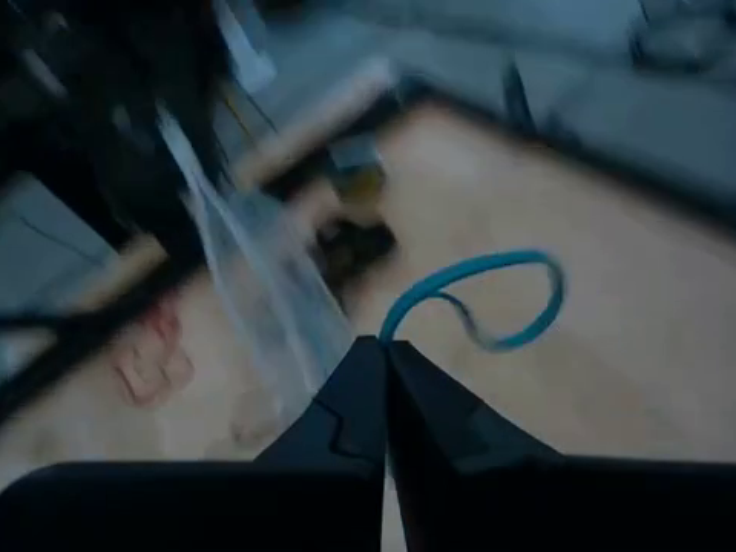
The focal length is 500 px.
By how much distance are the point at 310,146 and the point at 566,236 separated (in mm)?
411

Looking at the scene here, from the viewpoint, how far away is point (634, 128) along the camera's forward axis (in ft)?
4.943

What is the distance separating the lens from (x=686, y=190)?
0.393m

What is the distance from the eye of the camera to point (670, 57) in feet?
5.329

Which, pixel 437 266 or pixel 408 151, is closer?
pixel 437 266

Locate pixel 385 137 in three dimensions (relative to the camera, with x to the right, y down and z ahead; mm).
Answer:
(22, -182, 656)

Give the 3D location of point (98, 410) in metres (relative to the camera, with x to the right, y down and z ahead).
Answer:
(-0.311, 0.155, 0.546)

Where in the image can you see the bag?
(258, 284)

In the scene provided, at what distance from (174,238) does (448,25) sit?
2293mm

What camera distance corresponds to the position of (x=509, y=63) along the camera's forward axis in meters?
2.014

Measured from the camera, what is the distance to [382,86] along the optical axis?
28.84 inches

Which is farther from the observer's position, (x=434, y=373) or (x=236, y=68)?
(x=236, y=68)

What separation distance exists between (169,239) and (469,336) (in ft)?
1.326

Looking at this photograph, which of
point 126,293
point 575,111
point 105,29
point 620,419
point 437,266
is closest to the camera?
point 105,29

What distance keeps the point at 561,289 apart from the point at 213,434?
0.330 meters

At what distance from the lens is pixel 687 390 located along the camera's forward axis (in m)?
0.318

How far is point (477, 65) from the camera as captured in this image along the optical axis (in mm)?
2126

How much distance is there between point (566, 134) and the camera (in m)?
0.488
